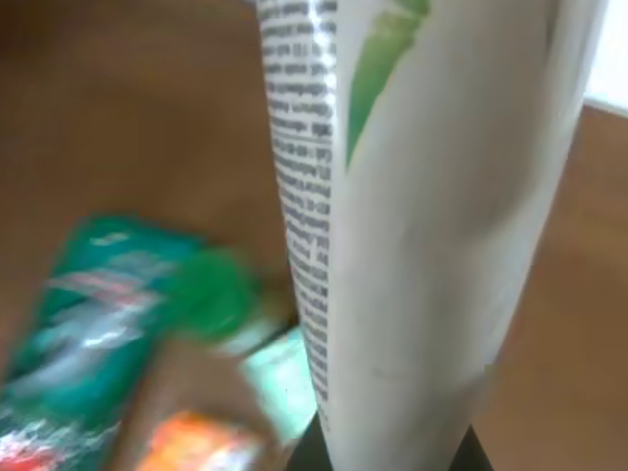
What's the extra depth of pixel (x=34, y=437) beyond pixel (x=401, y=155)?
397 millimetres
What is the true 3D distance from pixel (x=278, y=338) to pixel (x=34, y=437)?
219 millimetres
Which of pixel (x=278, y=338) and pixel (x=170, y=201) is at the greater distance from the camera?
pixel (x=170, y=201)
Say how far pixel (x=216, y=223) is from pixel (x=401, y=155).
465 millimetres
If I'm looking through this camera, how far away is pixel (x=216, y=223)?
502 millimetres
